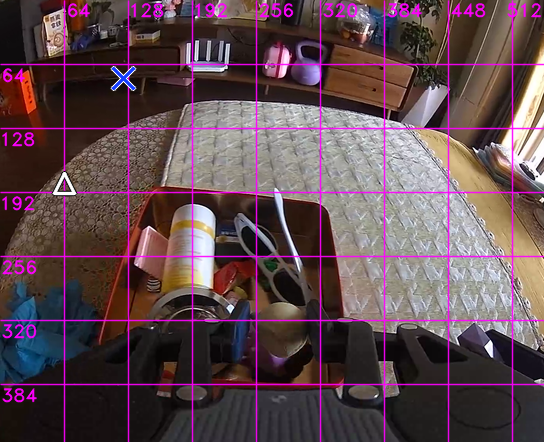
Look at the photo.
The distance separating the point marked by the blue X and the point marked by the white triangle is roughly 1819 millimeters.
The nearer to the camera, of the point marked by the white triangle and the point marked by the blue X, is the point marked by the white triangle.
